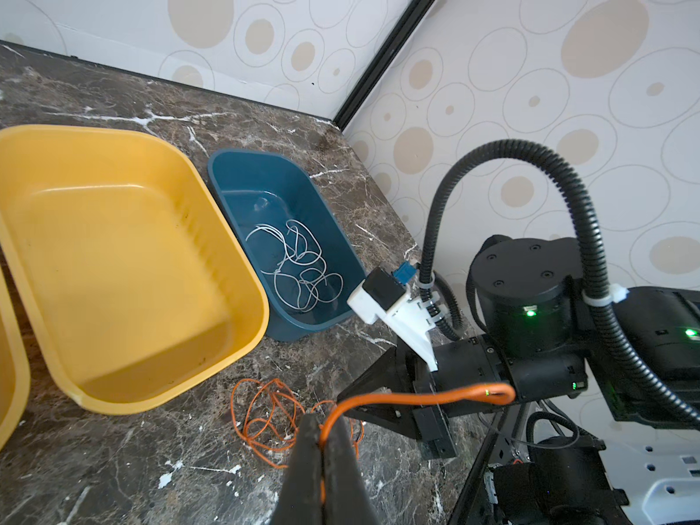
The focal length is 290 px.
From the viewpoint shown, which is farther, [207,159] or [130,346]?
[207,159]

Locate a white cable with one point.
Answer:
(299, 268)

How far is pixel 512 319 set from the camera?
0.209 meters

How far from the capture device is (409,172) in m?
0.766

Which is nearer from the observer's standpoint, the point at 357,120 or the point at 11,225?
the point at 11,225

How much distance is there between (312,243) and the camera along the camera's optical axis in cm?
44.8

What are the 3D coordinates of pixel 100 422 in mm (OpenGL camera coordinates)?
(-192, -115, -206)

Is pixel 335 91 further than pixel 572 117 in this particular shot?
Yes

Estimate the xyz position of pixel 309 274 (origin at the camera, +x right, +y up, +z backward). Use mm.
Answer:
(-61, -17, -424)

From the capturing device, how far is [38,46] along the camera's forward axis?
350 mm

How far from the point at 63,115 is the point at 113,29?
0.577 ft

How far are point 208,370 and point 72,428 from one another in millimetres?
104

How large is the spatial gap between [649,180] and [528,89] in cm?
24.3

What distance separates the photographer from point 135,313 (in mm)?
255

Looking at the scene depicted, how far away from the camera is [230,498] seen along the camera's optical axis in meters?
0.238

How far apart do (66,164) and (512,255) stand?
39.5cm

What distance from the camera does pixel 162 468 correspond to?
0.217m

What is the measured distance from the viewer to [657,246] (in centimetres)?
54.1
